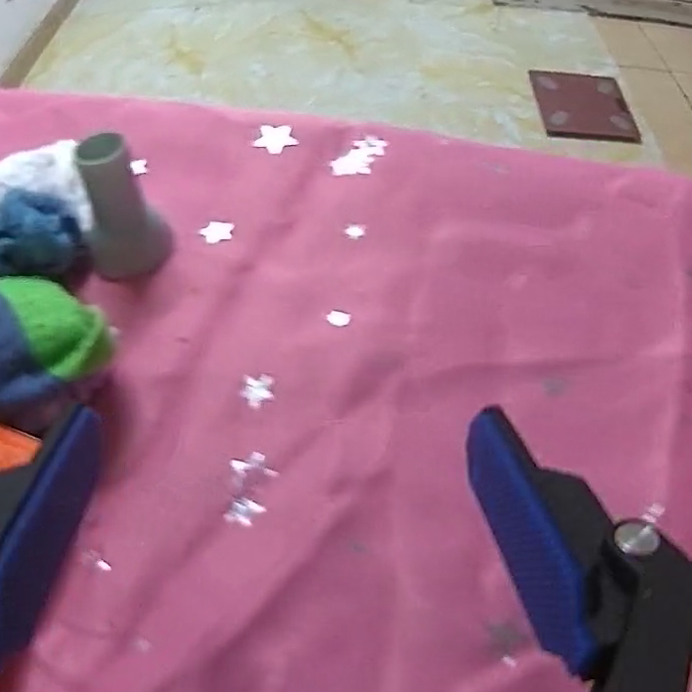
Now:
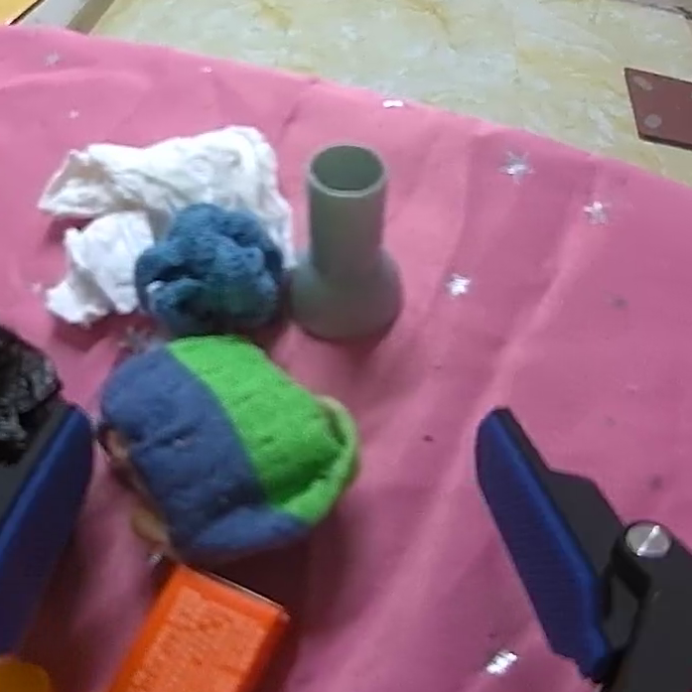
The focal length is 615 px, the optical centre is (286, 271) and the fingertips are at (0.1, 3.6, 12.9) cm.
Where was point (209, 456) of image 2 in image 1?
[1, 338]
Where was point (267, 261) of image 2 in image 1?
[64, 224]
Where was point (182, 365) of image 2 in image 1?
out of view
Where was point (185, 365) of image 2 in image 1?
out of view
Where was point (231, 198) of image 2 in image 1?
[48, 187]
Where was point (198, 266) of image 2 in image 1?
[11, 229]
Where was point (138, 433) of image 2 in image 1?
out of view
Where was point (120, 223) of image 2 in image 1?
out of view
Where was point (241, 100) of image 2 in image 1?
[70, 124]
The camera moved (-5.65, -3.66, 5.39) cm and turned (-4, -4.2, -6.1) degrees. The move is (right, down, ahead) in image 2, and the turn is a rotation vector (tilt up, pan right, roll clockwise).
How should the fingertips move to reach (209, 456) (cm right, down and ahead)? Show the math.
Match in image 1: (1, 338)
Lens distortion: noticeable, but triangulation still works here
With the camera's turn undone = (1, 338) rotated by (4, 4.2, 6.1) degrees = (52, 266)
Parallax in y = 266 − 456 = -190 px
Pixels from centre = 266 − 271 = -5 px
Depth = (focal length × move down − pixels from centre × move ahead) / parallax = (615 × (-3.66) − (-5) × 5.39) / (-190) = (-2250.9 − (-26.95)) / (-190) = -2223.95 / (-190) = 11.7 cm
Right of the camera = (x − centre x) × depth / focal length = (209 − 286) × 11.7 / 615 = -1.5 cm
Down from the camera = (y − centre y) × depth / focal length = (456 − 271) × 11.7 / 615 = 3.5 cm
Offset = (right, down, depth) − fingertips = (-1.5, 3.5, 11.7) − (0.1, 3.6, 12.9) = (-1.6, -0.1, -1.2) cm
Between the fingers? yes
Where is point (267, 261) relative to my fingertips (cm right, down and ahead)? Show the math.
Match in image 1: (64, 224)
Lens distortion: too large to triangulate
Estimated depth ≈ 15.8 cm
Right of the camera = (x − centre x) × depth / focal length = (267 − 286) × 15.8 / 615 = -0.5 cm
Down from the camera = (y − centre y) × depth / focal length = (261 − 271) × 15.8 / 615 = -0.3 cm
Offset = (right, down, depth) − fingertips = (-0.5, -0.3, 15.8) − (0.1, 3.6, 12.9) = (-0.6, -3.9, 2.9) cm
Between the fingers? no
